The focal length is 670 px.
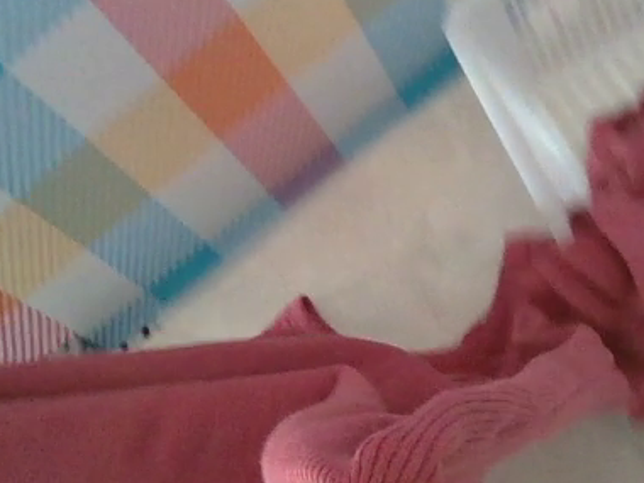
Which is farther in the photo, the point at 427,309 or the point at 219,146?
the point at 219,146

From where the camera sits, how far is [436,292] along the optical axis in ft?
1.724

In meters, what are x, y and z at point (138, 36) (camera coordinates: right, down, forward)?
(-0.154, -0.172, 0.575)

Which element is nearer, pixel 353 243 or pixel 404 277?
pixel 404 277

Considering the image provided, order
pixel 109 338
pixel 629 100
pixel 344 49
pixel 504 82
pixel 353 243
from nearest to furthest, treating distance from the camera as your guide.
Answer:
pixel 504 82 < pixel 629 100 < pixel 353 243 < pixel 344 49 < pixel 109 338

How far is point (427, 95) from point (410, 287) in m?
0.278

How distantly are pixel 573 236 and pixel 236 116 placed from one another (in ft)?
1.315

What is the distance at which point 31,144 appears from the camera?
0.592 metres

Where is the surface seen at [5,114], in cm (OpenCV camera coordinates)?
(-26.2, -10.5, 56.8)

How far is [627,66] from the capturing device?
54.5 cm

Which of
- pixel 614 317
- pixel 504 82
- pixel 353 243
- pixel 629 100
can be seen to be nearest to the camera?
pixel 614 317

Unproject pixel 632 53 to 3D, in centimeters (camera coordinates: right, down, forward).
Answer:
(25.9, -15.6, 55.0)

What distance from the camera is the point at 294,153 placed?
2.327 feet

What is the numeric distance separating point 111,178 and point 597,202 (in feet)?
1.489

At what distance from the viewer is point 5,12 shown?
0.524 meters

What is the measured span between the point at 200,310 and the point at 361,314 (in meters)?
0.184

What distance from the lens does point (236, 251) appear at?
2.247 ft

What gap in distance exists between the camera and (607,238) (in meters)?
0.315

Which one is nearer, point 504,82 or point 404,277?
point 504,82

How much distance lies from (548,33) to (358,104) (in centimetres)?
21.5

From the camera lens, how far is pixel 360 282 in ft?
1.873

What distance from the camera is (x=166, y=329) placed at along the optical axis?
66.4cm

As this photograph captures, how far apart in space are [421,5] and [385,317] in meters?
0.325
